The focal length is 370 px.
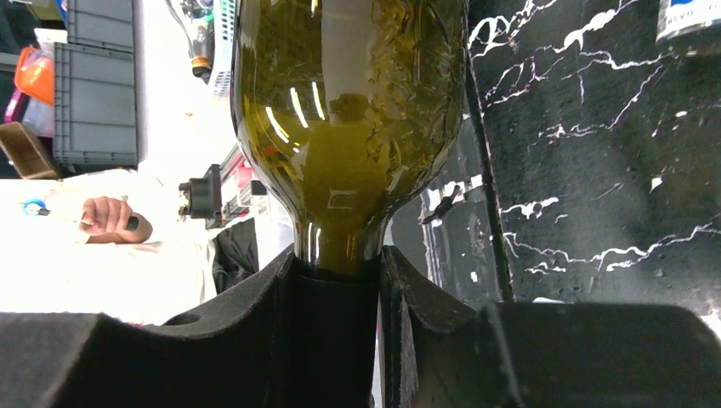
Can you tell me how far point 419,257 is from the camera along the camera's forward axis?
343 mm

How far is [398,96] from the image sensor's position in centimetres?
9.7

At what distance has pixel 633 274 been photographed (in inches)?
7.80

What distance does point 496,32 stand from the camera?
267mm

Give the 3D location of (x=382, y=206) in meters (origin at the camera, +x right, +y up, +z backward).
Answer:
(0.006, 0.000, -0.110)

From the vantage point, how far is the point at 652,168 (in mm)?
190

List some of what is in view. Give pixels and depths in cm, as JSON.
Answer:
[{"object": "wine bottle", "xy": [349, 110], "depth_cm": 9.6}]

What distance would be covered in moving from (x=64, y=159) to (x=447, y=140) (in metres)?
2.157

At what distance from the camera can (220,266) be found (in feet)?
3.411

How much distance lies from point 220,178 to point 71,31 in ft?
5.219

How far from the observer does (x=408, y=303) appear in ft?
0.272

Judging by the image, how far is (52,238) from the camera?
3.089 ft

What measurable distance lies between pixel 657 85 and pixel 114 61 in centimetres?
232.8

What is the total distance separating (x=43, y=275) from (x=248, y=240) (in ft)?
1.704

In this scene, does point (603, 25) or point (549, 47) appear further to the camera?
point (549, 47)

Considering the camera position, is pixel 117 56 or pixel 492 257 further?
pixel 117 56

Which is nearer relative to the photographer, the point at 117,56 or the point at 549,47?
the point at 549,47

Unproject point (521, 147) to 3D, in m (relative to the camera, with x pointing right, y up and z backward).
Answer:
(0.111, 0.042, -0.253)
